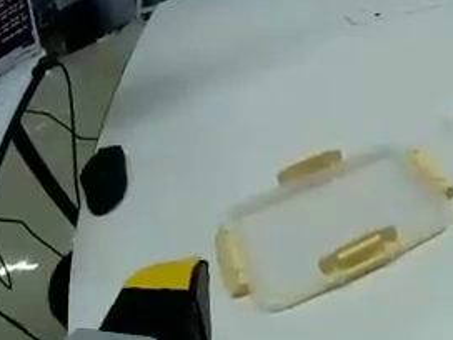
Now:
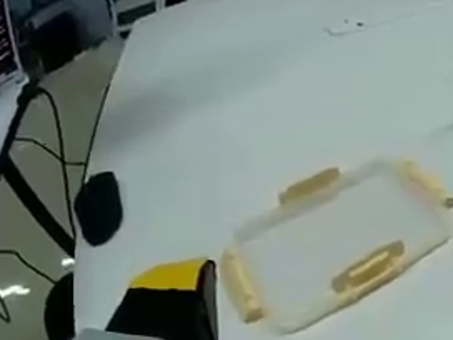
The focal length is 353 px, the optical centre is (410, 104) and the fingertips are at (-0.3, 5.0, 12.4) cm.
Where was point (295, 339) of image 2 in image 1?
[283, 317]
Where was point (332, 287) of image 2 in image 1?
[319, 267]
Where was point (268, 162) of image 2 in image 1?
[273, 142]
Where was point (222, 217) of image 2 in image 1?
[222, 192]
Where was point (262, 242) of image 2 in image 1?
[256, 219]
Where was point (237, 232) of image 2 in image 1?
[233, 208]
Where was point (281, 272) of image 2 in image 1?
[273, 250]
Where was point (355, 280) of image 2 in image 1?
[344, 263]
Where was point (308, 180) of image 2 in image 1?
[309, 161]
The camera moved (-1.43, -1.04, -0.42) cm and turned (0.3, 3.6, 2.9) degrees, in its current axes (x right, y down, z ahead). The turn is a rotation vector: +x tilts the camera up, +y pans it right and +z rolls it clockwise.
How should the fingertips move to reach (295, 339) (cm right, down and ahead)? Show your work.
Match in image 1: (283, 317)
Lens distortion: significant, but it mostly cancels in the depth
With the camera's turn undone = (283, 317) rotated by (-0.3, -3.6, -2.9) degrees = (268, 332)
Shift in x = 268 - 295 = -27 px
Pixels from centre = 268 - 410 = -142 px
Depth = (focal length * move right - pixels from centre * move ahead) / shift = (353 * (-1.43) - (-142) * (-0.42)) / (-27) = (-504.79 - 59.64) / (-27) = -564.43 / (-27) = 20.9 cm
Right of the camera: about -8.5 cm
Down from the camera: about 17.4 cm
Offset = (right, down, depth) - fingertips = (-8.5, 17.4, 20.9) - (-0.3, 5.0, 12.4) = (-8.2, 12.4, 8.5) cm
Would the fingertips close on that exact spot? no
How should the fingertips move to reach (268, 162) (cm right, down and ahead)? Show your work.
Match in image 1: (273, 142)
Lens distortion: too large to triangulate
Depth: about 34.8 cm
Right of the camera: about -15.0 cm
Down from the camera: about 6.1 cm
Offset = (right, down, depth) - fingertips = (-15.0, 6.1, 34.8) - (-0.3, 5.0, 12.4) = (-14.7, 1.1, 22.4) cm
Would the fingertips close on that exact spot? no
